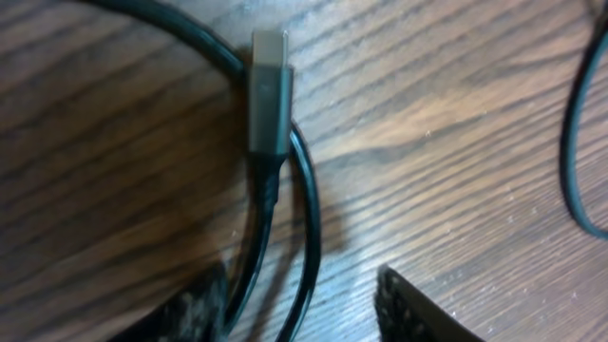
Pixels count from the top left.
camera range to point x=373, y=115: 9.6 cm
point x=447, y=249 distance to camera: 12.3 cm
3D dist point x=411, y=321 to point x=447, y=249: 6.6 cm
spatial distance point x=432, y=113 to point x=234, y=279: 8.4 cm
point x=432, y=113 distance to camera: 10.2 cm
depth reading for point x=411, y=321: 6.6 cm
